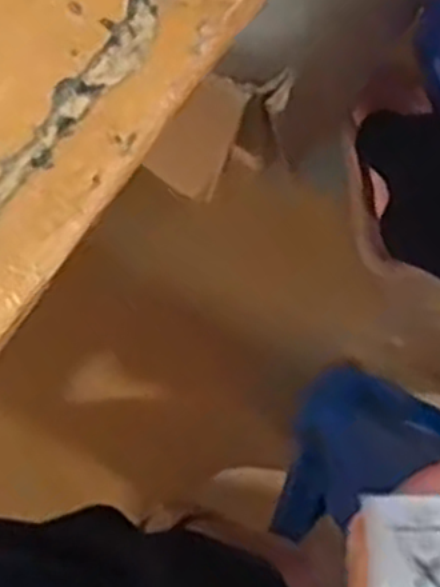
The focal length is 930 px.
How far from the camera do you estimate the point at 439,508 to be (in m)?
0.30

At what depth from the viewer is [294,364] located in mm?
997

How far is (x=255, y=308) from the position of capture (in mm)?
989

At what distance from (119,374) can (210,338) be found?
10.2 centimetres

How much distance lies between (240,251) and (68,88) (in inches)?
28.92

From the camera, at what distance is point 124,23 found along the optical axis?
248mm

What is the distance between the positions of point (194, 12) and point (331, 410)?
66.0 centimetres

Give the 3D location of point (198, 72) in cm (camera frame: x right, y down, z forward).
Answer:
(-0.6, -6.0, 24.8)

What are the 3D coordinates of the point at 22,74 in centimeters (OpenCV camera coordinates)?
(-5.3, -5.9, 24.7)

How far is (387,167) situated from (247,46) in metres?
0.18

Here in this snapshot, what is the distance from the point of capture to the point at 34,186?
0.793ft

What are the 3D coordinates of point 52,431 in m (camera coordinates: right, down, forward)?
(-0.173, 0.141, 0.995)

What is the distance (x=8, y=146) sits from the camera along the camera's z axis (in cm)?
24.4

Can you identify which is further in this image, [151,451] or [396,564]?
[151,451]

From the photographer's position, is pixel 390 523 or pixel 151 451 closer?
pixel 390 523

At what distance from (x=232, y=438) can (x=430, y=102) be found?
0.42 m

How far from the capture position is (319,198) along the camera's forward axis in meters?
0.98

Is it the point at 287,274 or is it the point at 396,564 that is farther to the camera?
the point at 287,274

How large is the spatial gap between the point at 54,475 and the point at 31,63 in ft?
2.63

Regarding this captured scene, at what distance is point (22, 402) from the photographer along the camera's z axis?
0.99 metres

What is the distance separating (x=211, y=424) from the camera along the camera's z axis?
997mm
